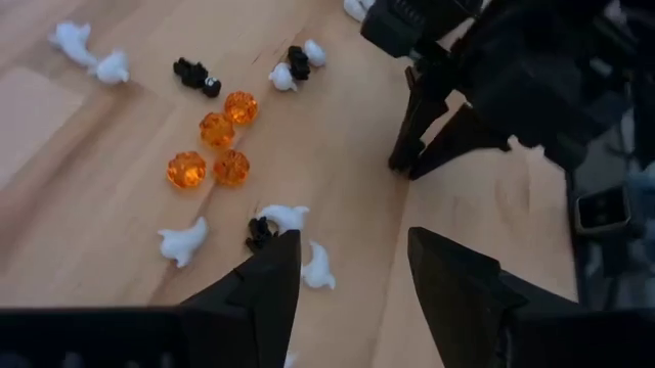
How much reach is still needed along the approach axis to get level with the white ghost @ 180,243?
2.7 inches

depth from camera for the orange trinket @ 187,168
8.0 inches

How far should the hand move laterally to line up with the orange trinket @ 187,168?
Left: 3.9 inches

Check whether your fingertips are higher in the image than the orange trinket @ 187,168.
No

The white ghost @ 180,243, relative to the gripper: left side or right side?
Left

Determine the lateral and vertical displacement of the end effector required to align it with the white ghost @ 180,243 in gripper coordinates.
Left: 3.7 inches; down: 1.5 inches

